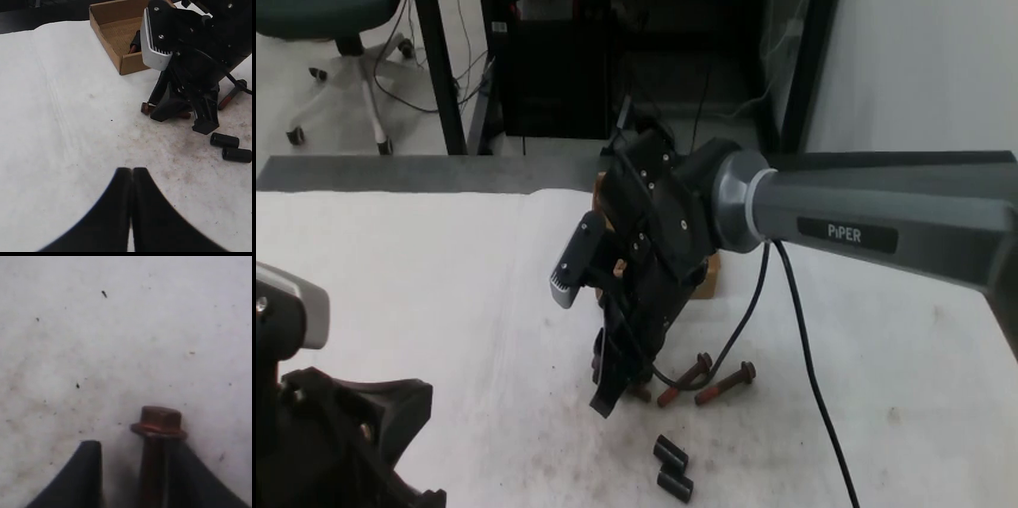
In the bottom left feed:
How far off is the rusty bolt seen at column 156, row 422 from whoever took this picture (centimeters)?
That's 12.5 centimeters.
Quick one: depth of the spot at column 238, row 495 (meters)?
It's 0.137 meters away.
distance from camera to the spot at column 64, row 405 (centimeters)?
Roughly 13.9 centimeters from the viewpoint.
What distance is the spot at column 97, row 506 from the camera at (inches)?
4.2 inches.
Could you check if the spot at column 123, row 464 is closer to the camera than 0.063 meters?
Nope.
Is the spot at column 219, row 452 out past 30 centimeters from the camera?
Nope.
